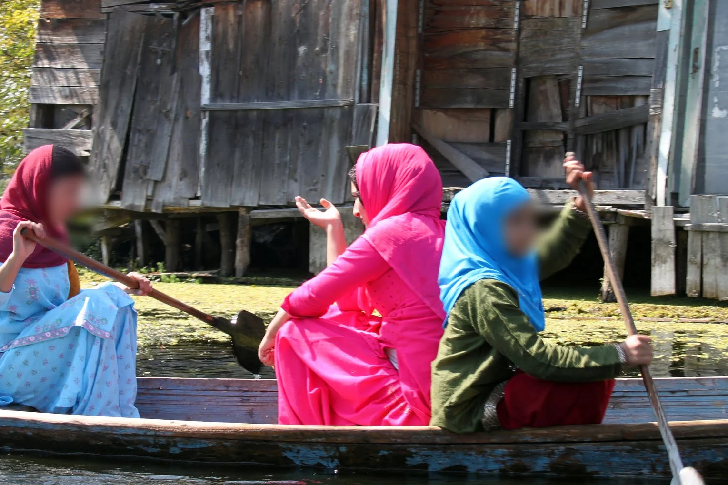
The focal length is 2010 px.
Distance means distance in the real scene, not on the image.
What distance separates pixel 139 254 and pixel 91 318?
16.1 m

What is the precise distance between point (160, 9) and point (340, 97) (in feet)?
9.31

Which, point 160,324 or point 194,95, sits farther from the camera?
point 194,95

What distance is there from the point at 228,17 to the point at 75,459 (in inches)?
521

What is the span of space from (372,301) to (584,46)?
12.4 m

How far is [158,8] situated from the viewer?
22185 mm

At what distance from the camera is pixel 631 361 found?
686 cm

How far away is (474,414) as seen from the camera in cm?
757

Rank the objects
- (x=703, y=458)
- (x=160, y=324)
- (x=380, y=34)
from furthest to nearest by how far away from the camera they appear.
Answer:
(x=380, y=34) → (x=160, y=324) → (x=703, y=458)

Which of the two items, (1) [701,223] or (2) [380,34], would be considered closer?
(1) [701,223]

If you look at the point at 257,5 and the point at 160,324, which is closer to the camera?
the point at 160,324

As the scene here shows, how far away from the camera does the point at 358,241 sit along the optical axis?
7927 mm

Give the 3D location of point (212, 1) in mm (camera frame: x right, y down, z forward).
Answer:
(-1627, -2590, 21614)

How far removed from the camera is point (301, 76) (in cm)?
2097

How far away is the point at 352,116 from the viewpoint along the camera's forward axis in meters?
20.4

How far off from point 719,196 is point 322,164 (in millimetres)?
4704

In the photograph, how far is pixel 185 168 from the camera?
72.6 feet

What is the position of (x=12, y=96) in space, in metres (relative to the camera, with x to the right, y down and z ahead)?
(-5.74, -2.39, 32.89)

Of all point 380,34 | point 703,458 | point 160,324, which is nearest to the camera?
point 703,458

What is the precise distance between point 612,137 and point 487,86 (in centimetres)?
156

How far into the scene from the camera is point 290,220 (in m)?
24.9

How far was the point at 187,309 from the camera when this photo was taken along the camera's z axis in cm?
1009

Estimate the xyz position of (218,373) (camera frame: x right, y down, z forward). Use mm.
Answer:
(-911, 824, 12584)
